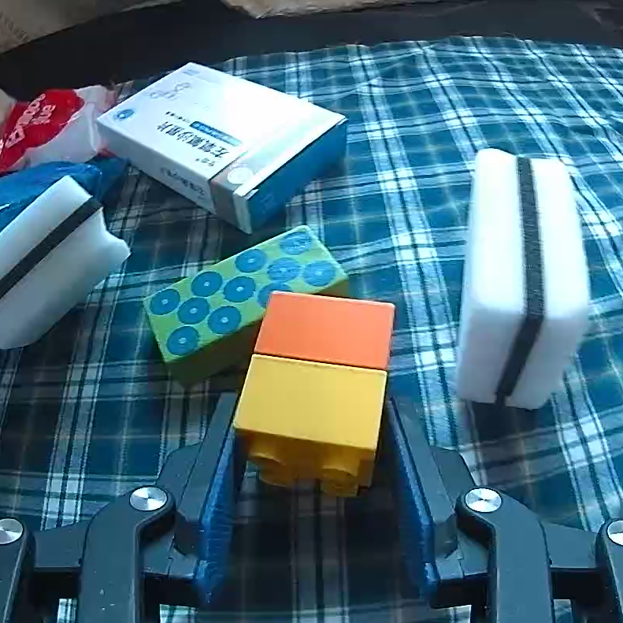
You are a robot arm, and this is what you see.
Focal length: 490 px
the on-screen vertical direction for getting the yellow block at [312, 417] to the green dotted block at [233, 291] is up
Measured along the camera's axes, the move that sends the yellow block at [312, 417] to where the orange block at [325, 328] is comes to 0.3 centimetres right, 1.8 centimetres up and 1.4 centimetres forward.
